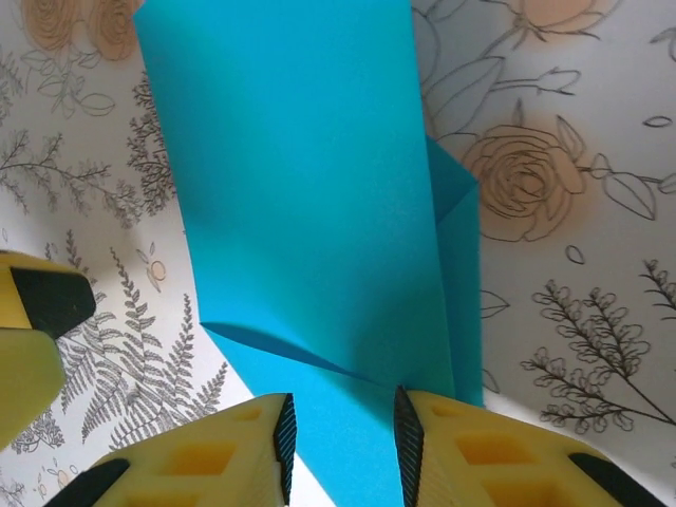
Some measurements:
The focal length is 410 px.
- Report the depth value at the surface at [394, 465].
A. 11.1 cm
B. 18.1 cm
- A
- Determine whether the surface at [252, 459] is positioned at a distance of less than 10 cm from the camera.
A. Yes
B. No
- A
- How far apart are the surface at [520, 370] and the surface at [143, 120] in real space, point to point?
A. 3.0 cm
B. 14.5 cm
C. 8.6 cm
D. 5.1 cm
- B
